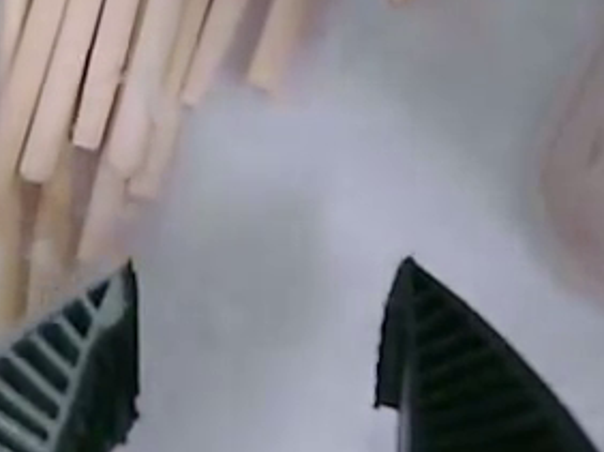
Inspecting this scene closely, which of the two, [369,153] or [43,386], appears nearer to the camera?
[43,386]

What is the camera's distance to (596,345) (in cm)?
15.5

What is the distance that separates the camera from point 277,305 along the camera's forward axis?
16.4 centimetres

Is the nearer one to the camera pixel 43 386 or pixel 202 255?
pixel 43 386

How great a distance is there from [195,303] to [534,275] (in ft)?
0.181

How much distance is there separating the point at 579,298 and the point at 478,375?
49 millimetres

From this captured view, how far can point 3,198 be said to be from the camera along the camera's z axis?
17.1 cm

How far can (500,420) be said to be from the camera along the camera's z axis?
0.106 metres

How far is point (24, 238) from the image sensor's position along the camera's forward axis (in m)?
0.172

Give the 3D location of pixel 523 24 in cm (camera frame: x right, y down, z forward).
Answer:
(3.6, -3.2, 15.8)

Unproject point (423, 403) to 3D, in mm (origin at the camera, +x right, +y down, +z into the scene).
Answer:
(13, 19, 110)

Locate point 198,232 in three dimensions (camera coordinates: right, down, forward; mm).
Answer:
(-18, 1, 167)

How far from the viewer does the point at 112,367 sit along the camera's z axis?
116 millimetres

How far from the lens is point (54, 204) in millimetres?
170

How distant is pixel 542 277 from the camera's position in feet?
0.510

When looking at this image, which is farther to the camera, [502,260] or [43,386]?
[502,260]

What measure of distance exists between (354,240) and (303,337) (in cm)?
1.8

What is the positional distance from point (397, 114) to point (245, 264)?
3.6 centimetres

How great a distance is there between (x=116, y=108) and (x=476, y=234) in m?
0.064

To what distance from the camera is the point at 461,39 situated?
0.159m

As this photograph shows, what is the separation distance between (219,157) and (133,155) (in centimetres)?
1.5
